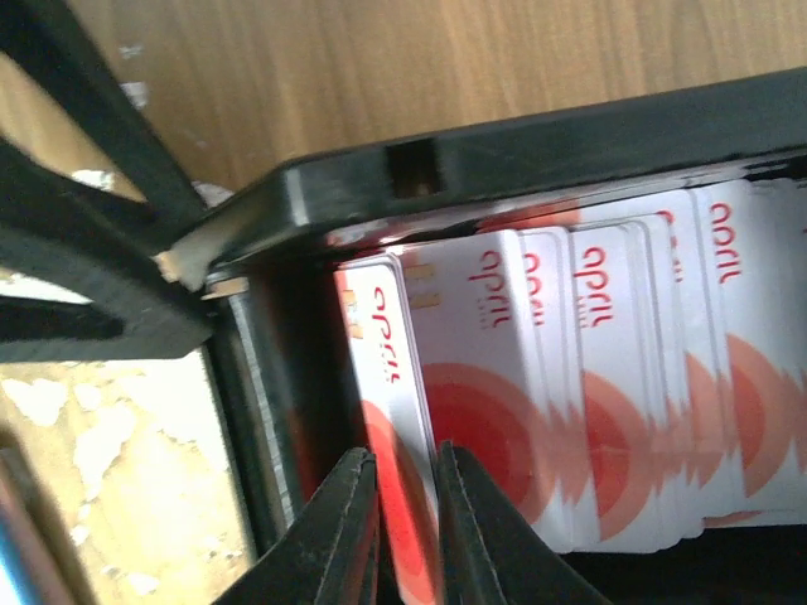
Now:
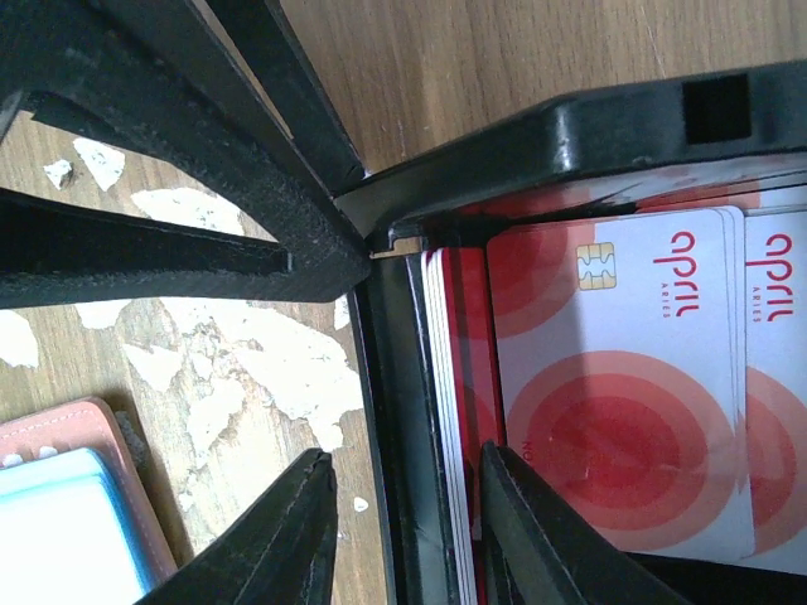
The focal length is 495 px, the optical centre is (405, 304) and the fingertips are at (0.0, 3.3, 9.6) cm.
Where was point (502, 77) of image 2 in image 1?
[361, 103]
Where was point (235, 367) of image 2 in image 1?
[122, 394]
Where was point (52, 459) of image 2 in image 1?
out of view
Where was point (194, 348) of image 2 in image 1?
[78, 378]
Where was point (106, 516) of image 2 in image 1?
out of view
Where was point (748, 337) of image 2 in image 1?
[579, 342]
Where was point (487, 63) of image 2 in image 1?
[346, 91]
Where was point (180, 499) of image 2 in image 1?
[73, 533]
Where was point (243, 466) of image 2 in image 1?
[139, 493]
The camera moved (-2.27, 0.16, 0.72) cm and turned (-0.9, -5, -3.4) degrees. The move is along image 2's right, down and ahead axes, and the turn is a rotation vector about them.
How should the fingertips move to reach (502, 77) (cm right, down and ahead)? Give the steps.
Match in image 1: (361, 103)
Lens distortion: small
Without the rotation = (361, 103) rotated by (0.9, 5, 3.4) degrees = (416, 93)
Parallax in x = 416 - 502 = -86 px
Pixels from centre = 416 - 405 = 11 px
Depth = (focal length × move right - pixels from centre × move ahead) / parallax = (495 × (-2.27) - 11 × 0.72) / (-86) = (-1123.65 - 7.92) / (-86) = -1131.57 / (-86) = 13.2 cm
Right of the camera = (x - centre x) × depth / focal length = (502 - 405) × 13.2 / 495 = 2.6 cm
Down from the camera = (y - centre y) × depth / focal length = (77 - 304) × 13.2 / 495 = -6.1 cm
Offset = (right, down, depth) - fingertips = (2.6, -6.1, 13.2) - (0.0, 3.3, 9.6) = (2.6, -9.4, 3.6) cm
Between the fingers? no
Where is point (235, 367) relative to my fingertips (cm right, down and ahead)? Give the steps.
Match in image 1: (122, 394)
Lens distortion: small
Without the rotation = (122, 394) rotated by (0.9, 5, 3.4) degrees = (173, 367)
Parallax in x = 173 - 235 = -62 px
Pixels from centre = 173 - 405 = -232 px
Depth = (focal length × move right - pixels from centre × move ahead) / parallax = (495 × (-2.27) - (-232) × 0.72) / (-62) = (-1123.65 - (-167.04)) / (-62) = -956.61 / (-62) = 15.4 cm
Right of the camera = (x - centre x) × depth / focal length = (235 - 405) × 15.4 / 495 = -5.3 cm
Down from the camera = (y - centre y) × depth / focal length = (367 - 304) × 15.4 / 495 = 2.0 cm
Offset = (right, down, depth) - fingertips = (-5.3, 2.0, 15.4) - (0.0, 3.3, 9.6) = (-5.3, -1.3, 5.8) cm
Between the fingers? no
